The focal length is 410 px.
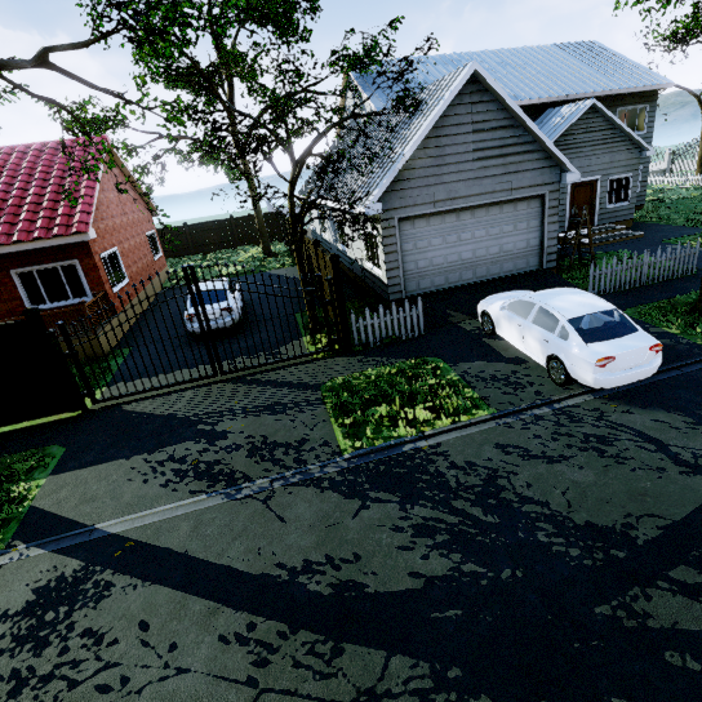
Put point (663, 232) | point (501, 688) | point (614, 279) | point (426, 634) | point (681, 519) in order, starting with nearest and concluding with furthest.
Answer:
point (501, 688), point (426, 634), point (681, 519), point (614, 279), point (663, 232)

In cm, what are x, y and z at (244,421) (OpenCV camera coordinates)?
(-222, 146, 880)

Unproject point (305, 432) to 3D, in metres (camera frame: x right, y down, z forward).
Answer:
(-0.88, 1.59, 8.16)

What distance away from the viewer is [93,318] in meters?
13.2

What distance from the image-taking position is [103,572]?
19.4 feet

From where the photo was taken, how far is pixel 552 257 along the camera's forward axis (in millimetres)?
13651

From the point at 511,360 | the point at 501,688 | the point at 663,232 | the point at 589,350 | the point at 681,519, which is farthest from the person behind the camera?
the point at 663,232

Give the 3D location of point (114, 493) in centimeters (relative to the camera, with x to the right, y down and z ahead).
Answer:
(-409, 246, 738)

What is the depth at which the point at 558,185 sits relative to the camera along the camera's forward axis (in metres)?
12.7

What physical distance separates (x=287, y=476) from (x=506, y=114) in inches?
453

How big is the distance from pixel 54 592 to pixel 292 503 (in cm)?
323

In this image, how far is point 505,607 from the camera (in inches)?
181

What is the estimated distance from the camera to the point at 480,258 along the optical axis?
13224mm

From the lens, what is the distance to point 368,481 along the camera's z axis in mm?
6726

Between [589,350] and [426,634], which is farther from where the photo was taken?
[589,350]

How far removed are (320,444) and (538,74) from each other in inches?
896

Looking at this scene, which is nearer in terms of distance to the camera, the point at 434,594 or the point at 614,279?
the point at 434,594

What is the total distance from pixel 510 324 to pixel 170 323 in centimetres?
1210

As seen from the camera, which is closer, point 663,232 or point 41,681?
point 41,681

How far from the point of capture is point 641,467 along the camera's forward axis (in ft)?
20.0

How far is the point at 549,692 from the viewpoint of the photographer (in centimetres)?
384

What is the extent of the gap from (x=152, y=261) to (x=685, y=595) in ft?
74.2

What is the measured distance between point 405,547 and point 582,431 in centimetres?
380
